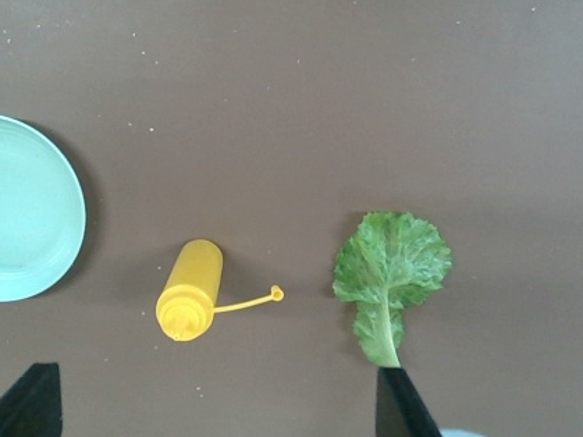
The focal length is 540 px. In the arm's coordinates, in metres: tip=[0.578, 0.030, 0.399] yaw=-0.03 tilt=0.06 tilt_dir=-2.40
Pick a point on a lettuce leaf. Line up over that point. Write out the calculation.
Lettuce leaf: at (393, 263)
Spot straight below the gripper: (261, 180)
Error right in the picture: about 0.135 m
Error up in the picture: about -0.087 m
Picture right, in the arm's axes = (cos(yaw), sin(yaw)) = (cos(-0.03), sin(-0.03)) = (1.000, -0.030)
Picture up, in the arm's axes = (-sin(yaw), cos(yaw)) = (0.030, 1.000)
Move = error right * picture right + error up * picture up = 0.135 * (1.000, -0.030) + (-0.087) * (0.030, 1.000) = (0.132, -0.091) m
Goal = tip + move = (0.578, 0.030) + (0.132, -0.091) = (0.710, -0.061) m
Distance to move = sqrt(0.132^2 + (-0.091)^2) = 0.160 m
Already lined up (within 0.02 m)? 0.160 >= 0.02, so no
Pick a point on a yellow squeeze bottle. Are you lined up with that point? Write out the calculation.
Yellow squeeze bottle: at (187, 305)
Spot straight below the gripper: (261, 180)
Error right in the picture: about -0.056 m
Error up in the picture: about -0.077 m
Picture right, in the arm's axes = (cos(yaw), sin(yaw)) = (cos(-0.03), sin(-0.03)) = (1.000, -0.030)
Picture up, in the arm's axes = (-sin(yaw), cos(yaw)) = (0.030, 1.000)
Move = error right * picture right + error up * picture up = -0.056 * (1.000, -0.030) + (-0.077) * (0.030, 1.000) = (-0.058, -0.075) m
Goal = tip + move = (0.578, 0.030) + (-0.058, -0.075) = (0.520, -0.045) m
Distance to move = sqrt((-0.058)^2 + (-0.075)^2) = 0.095 m
Lined up (within 0.02 m)? 0.095 >= 0.02, so no
